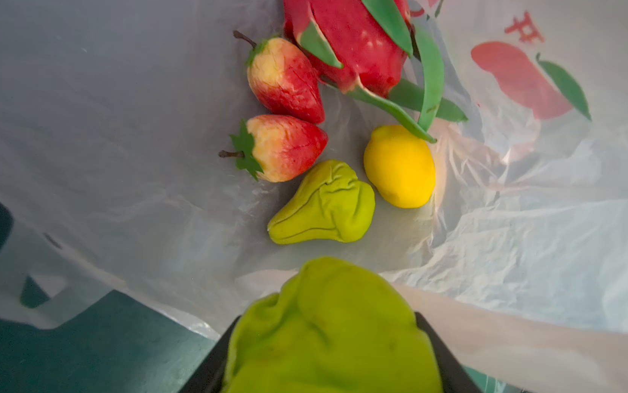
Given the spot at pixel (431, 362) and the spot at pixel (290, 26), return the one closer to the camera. the spot at pixel (431, 362)
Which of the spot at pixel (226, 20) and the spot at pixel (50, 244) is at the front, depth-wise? the spot at pixel (50, 244)
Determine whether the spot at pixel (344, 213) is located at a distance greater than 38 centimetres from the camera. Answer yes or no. no
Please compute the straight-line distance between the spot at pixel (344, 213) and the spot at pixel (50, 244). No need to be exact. 19 centimetres
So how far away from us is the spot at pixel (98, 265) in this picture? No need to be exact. 17 centimetres
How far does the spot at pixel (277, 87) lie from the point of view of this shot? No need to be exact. 19 centimetres
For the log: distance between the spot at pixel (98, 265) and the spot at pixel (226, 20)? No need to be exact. 20 centimetres
